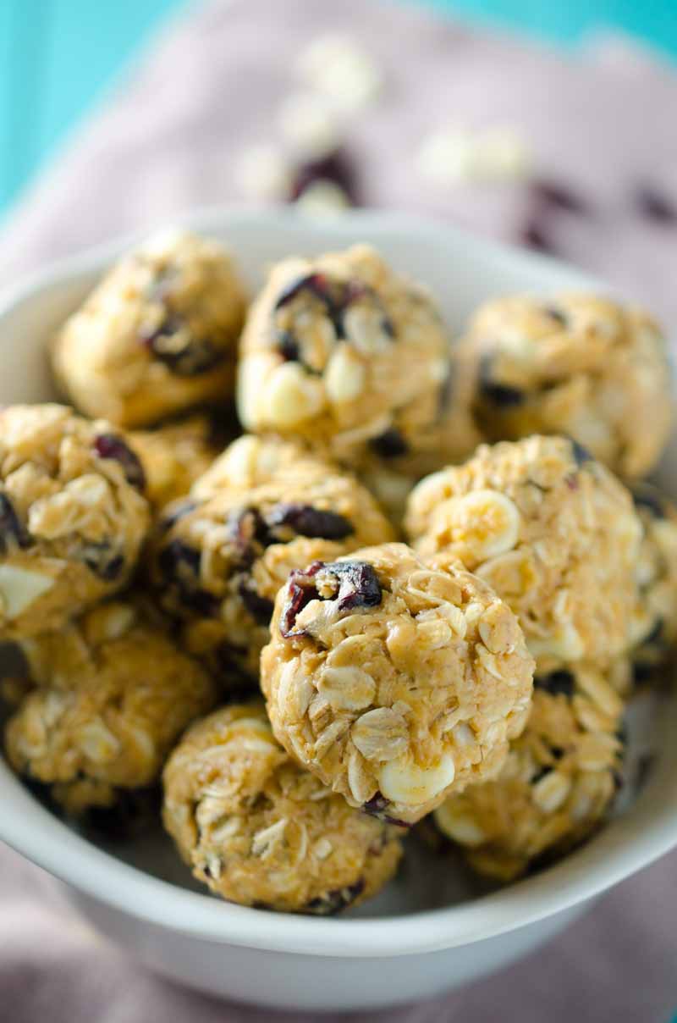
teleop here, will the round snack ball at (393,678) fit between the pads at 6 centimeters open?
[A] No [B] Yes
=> [B] Yes
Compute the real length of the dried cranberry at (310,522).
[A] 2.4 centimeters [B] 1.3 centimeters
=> [B] 1.3 centimeters
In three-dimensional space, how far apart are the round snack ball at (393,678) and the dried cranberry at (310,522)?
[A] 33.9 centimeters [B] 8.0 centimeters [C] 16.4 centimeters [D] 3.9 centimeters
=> [D] 3.9 centimeters
